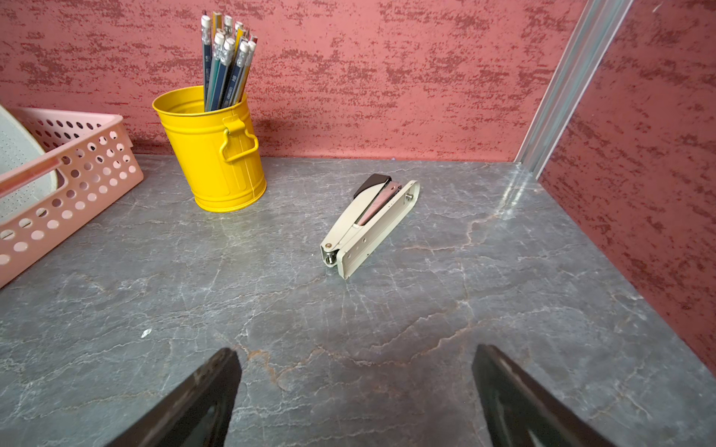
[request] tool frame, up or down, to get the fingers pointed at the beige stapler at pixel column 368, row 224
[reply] down
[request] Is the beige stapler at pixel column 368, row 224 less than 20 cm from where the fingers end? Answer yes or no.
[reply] yes
